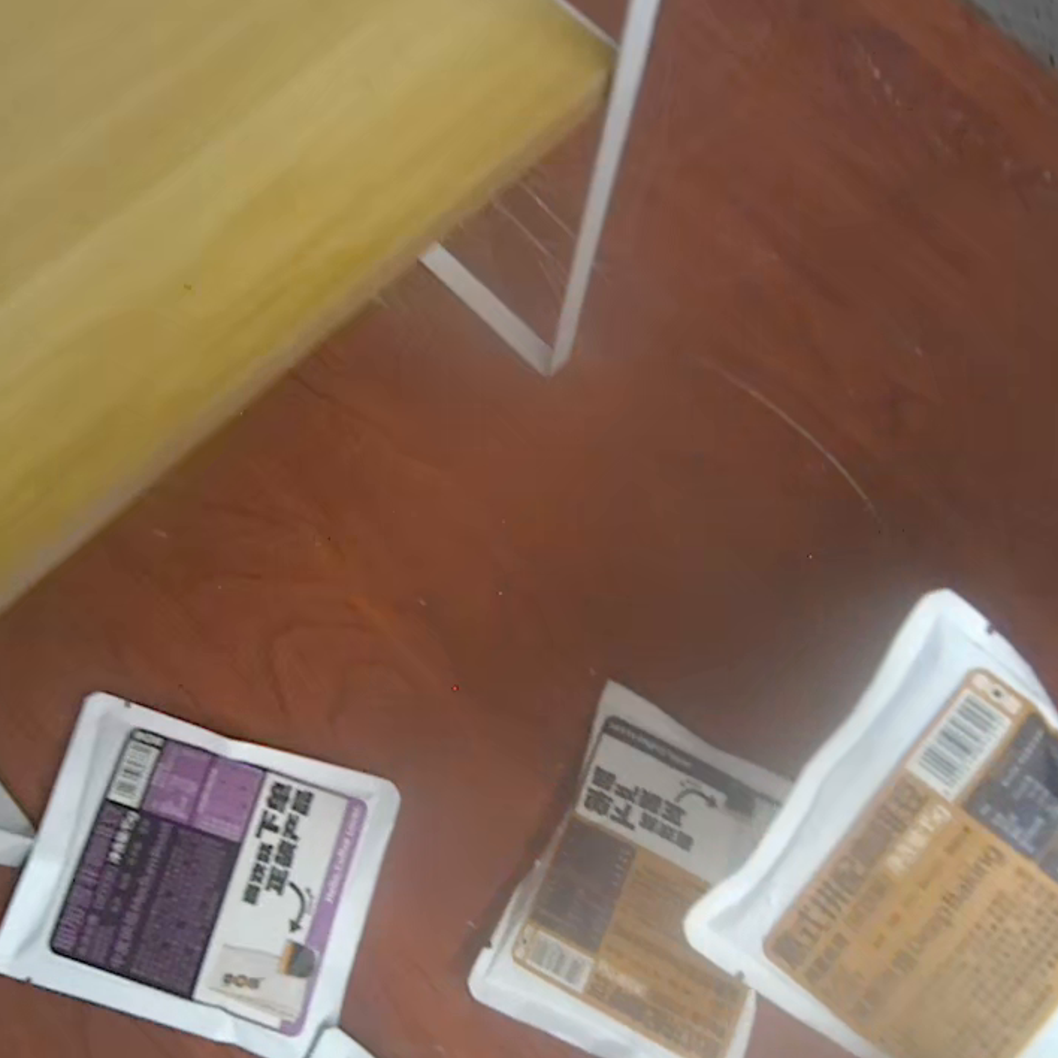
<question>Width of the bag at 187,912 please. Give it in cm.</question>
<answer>12 cm</answer>
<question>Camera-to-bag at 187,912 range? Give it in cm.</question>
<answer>36 cm</answer>
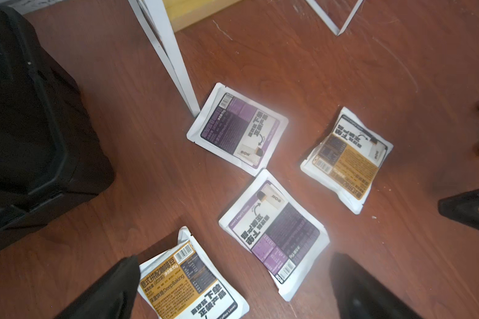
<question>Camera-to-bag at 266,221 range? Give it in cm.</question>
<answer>27 cm</answer>
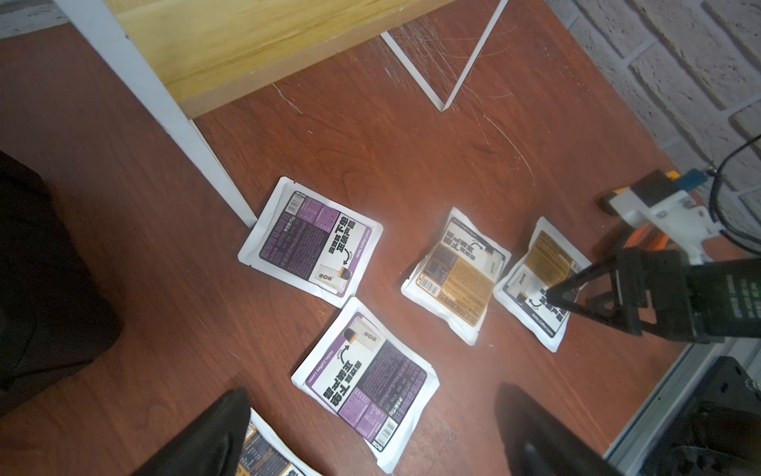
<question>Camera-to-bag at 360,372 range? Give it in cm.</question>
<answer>26 cm</answer>
